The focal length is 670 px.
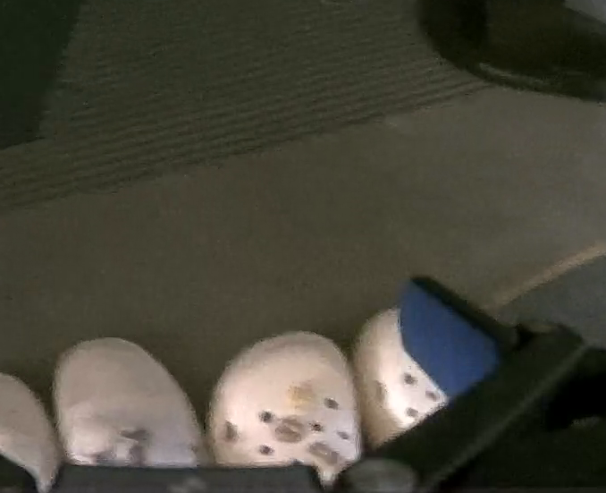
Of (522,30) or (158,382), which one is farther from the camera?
(522,30)

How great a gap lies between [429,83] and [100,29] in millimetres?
330

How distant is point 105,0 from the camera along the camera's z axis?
0.598 meters

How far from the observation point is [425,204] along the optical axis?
0.607 metres

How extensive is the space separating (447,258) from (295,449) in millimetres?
235

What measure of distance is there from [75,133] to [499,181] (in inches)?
15.85

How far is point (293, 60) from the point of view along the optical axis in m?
0.622

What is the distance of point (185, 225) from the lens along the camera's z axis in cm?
55.5

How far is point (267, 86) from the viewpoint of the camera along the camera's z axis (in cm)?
60.7

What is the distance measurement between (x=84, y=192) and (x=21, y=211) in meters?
0.057

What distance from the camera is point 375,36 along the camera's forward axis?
25.56 inches

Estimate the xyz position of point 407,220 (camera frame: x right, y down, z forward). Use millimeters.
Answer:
(94, -22, 598)

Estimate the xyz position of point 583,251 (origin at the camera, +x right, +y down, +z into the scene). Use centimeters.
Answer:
(28.3, 1.5, 63.0)

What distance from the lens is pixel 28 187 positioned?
0.533 meters

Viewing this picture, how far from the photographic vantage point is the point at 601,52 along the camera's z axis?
66.7 cm

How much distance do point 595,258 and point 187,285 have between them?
40.3 centimetres

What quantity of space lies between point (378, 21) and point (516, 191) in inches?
8.76

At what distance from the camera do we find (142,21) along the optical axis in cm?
60.0

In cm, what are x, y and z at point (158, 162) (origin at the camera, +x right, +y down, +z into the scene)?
(-12.5, -7.2, 56.4)

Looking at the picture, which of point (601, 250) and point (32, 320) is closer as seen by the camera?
point (32, 320)
